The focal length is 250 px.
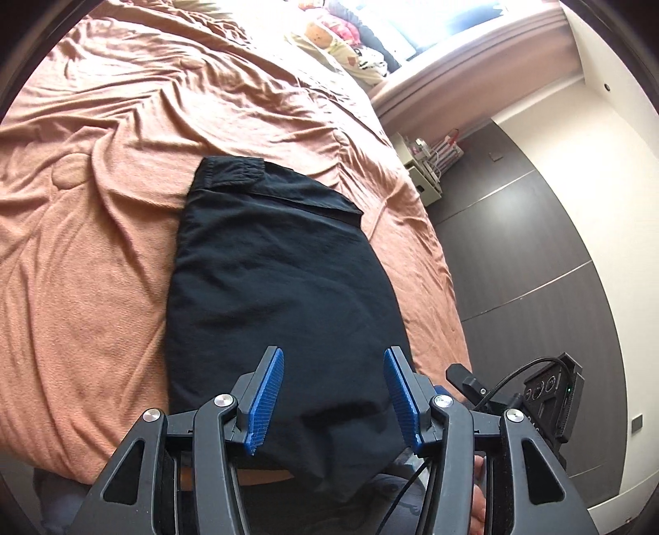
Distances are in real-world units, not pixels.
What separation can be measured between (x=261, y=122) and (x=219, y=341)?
0.384m

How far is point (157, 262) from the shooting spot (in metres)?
0.173

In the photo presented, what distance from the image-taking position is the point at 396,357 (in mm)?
101

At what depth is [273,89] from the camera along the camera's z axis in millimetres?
397

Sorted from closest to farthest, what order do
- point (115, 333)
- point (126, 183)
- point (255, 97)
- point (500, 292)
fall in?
point (115, 333) < point (126, 183) < point (255, 97) < point (500, 292)

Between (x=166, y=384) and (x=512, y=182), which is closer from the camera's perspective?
(x=166, y=384)

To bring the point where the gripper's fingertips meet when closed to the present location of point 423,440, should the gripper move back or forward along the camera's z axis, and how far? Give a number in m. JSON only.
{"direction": "back", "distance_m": 0.072}

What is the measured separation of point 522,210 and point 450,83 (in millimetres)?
918

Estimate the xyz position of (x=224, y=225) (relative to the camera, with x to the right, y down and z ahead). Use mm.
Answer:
(-87, -47, 192)

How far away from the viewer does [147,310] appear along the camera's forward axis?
0.502 feet

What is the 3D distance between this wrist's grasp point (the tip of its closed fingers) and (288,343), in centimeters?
7.0

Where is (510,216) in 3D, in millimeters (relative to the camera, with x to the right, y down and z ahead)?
(1098, -408, 1225)

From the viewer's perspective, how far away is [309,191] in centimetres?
26.9

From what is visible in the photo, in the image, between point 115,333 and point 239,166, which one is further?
point 239,166

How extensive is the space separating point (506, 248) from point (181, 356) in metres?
1.588

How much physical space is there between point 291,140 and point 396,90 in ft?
4.255

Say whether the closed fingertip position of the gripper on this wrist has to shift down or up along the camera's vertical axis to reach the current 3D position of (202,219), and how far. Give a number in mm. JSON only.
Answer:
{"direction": "up", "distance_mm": 86}

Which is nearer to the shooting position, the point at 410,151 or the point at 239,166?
the point at 239,166

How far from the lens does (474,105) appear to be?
4.008 ft

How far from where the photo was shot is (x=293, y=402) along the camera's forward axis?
0.555 feet

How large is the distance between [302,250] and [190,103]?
29.8cm

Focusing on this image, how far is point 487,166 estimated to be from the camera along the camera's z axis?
1.367 meters

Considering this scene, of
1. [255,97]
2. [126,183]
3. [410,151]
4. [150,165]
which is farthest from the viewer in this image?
[410,151]

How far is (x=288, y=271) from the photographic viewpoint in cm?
22.3

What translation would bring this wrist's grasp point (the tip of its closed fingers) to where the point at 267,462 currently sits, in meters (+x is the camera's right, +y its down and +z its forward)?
(-0.043, 0.089, 0.010)

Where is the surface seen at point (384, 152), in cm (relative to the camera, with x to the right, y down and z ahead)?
(16.4, -40.1, 68.8)

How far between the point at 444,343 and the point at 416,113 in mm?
1543
